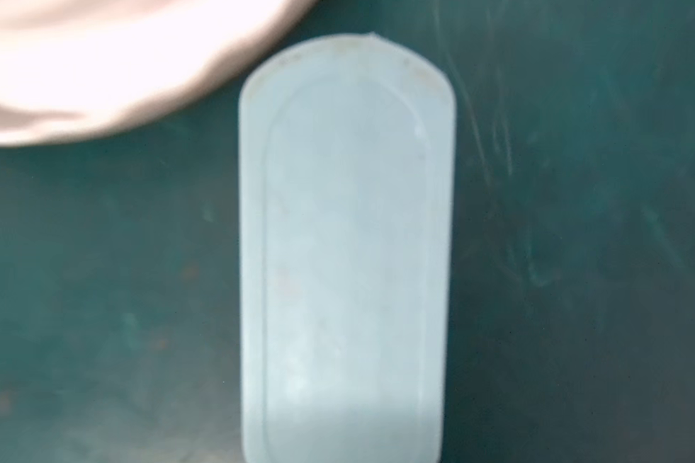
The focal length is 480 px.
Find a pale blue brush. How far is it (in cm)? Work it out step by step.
Pixel: (341, 250)
Edge pixels: (240, 383), (443, 383)
Apparent span = 443 - 240 = 203 px
Real span ~ 3.4 cm
Distance from the camera = focal length * real span / apparent span = 480 * 3.4 / 203 = 8.0 cm
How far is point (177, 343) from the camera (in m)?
0.138
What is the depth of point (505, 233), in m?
0.128
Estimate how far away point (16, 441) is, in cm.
14.3
